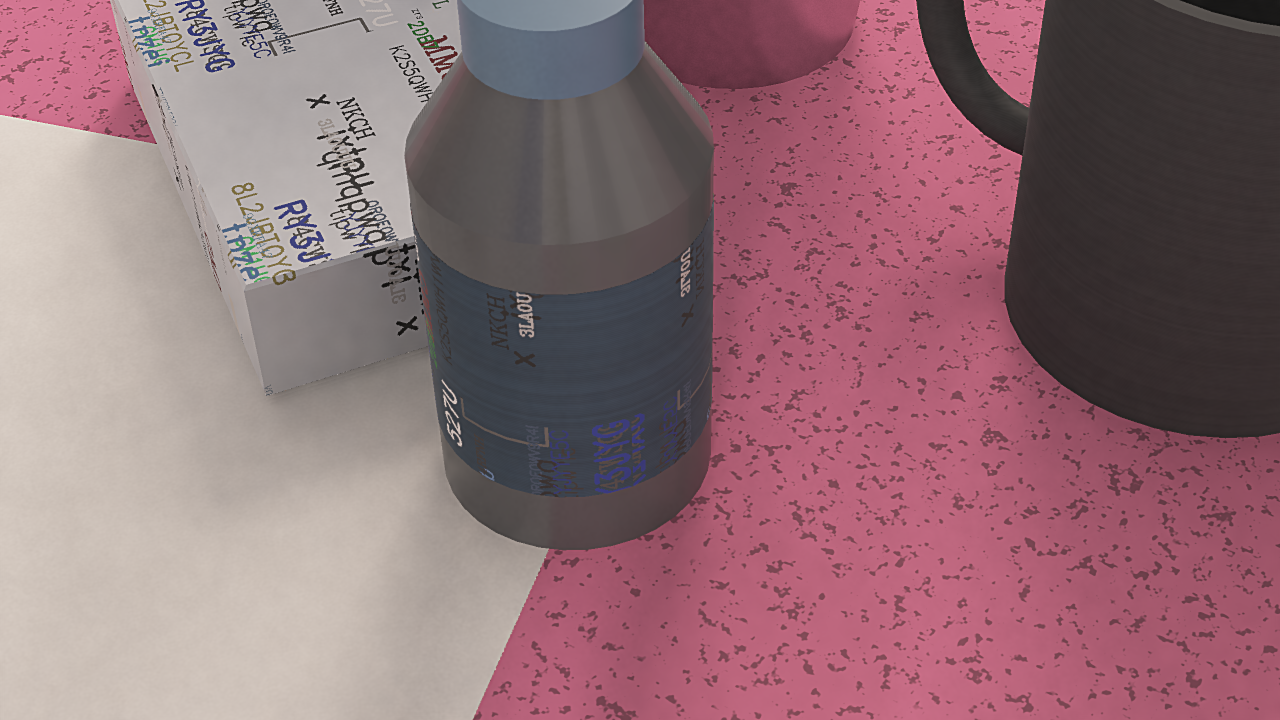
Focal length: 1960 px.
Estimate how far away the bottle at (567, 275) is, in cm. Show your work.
Real span ~ 5.1 cm
Edges: (419, 275), (712, 275)
Apparent span = 712 - 419 = 293 px
Distance from the camera = focal length * real span / apparent span = 1960 * 5.1 / 293 = 34.1 cm
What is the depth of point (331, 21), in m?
0.444
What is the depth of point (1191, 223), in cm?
35.4
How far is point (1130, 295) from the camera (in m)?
0.372
